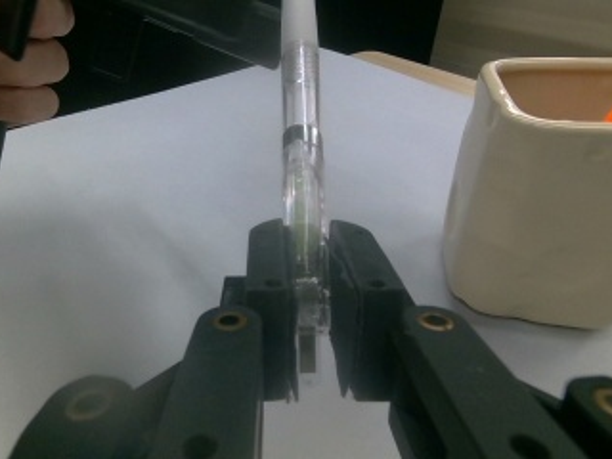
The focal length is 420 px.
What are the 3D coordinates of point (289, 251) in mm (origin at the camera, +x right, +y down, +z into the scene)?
(-4, 5, 88)

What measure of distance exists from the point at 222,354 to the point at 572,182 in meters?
0.156

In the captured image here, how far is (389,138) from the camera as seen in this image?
37.7cm

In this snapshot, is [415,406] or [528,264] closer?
[415,406]

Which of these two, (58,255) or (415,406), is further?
(58,255)

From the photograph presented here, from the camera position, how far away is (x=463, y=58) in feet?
5.184

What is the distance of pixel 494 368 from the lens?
0.060 metres

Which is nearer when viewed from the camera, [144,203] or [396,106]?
[144,203]

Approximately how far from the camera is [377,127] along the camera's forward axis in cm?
39.6

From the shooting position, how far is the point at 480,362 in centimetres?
6.0

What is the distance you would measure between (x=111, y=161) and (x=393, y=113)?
0.891 ft

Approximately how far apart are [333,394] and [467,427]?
0.486 ft

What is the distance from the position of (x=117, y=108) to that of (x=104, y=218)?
8.64 inches

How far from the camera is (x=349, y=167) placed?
13.47 inches

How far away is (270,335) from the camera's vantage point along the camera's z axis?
0.245 feet

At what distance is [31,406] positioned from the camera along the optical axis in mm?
180

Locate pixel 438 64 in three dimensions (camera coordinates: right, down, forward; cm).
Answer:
(51.3, -64.5, 166.2)
